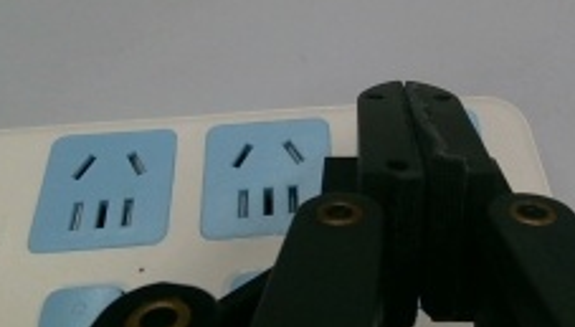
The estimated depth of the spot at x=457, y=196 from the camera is 3.0 in.
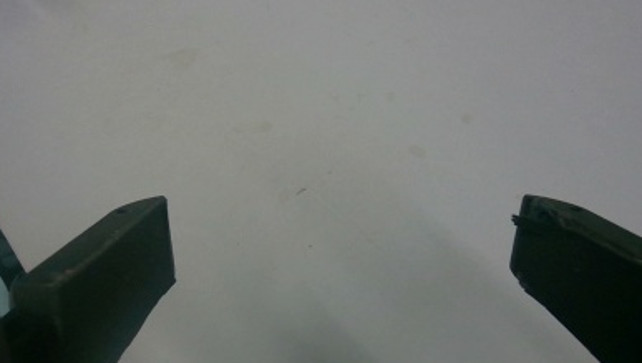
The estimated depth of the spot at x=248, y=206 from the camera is 7.3 in.
